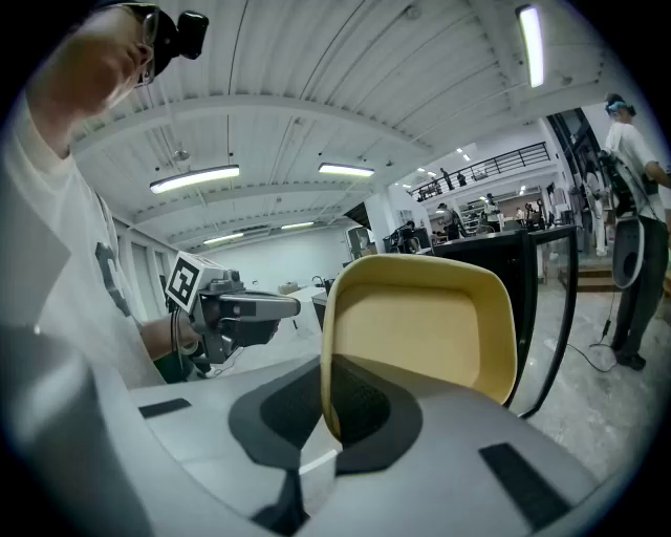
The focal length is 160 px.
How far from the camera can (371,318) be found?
0.14m

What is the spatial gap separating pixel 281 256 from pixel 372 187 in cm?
333.3

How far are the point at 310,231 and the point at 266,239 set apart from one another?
1.38 m

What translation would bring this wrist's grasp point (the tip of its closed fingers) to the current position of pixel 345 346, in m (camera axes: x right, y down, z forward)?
(0.017, 0.007, 0.019)

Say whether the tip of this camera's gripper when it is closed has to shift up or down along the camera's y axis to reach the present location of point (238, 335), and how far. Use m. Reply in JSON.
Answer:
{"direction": "down", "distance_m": 0.034}

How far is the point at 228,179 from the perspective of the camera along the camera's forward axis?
232.4cm

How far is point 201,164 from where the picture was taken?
1.68 metres

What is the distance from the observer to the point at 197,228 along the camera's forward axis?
3479mm

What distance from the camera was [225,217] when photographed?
3.70 m

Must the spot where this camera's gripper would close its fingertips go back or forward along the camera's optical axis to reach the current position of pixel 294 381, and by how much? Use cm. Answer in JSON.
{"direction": "back", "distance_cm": 3.7}

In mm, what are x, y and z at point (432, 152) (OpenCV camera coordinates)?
(2097, -2579, 2555)

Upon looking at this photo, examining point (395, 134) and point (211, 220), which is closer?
point (395, 134)

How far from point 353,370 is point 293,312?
14.2cm

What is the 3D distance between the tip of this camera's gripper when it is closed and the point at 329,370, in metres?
0.02

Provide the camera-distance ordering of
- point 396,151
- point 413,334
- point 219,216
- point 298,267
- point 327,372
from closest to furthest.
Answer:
point 327,372
point 413,334
point 396,151
point 219,216
point 298,267

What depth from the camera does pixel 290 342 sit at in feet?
7.46

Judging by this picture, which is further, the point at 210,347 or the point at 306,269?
the point at 306,269

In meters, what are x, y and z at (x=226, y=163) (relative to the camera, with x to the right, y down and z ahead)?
(-1.658, -1.741, 1.910)

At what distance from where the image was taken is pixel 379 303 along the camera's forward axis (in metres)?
0.14

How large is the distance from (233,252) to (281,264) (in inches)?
59.51

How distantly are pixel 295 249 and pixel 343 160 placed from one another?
282.2cm

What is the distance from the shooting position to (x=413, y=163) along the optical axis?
3014 millimetres

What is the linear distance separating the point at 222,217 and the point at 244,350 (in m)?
3.43

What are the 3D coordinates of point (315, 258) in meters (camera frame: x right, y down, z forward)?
(-0.560, -0.488, 4.844)

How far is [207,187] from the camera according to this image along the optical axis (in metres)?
2.25

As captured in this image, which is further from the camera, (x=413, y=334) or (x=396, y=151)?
(x=396, y=151)

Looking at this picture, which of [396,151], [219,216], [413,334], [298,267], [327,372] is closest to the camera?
[327,372]
